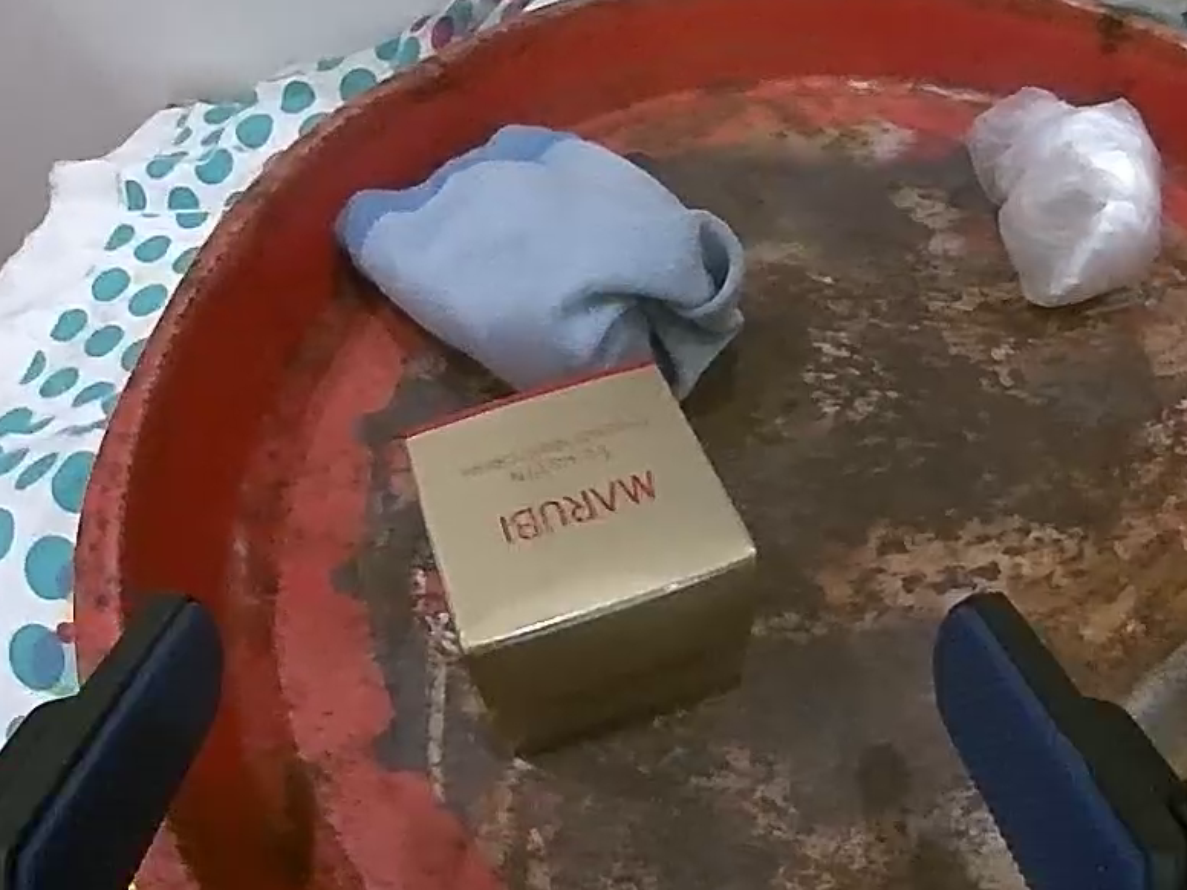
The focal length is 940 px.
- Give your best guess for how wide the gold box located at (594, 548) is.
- Roughly 4 cm
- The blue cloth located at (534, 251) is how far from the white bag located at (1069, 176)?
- Roughly 12 cm
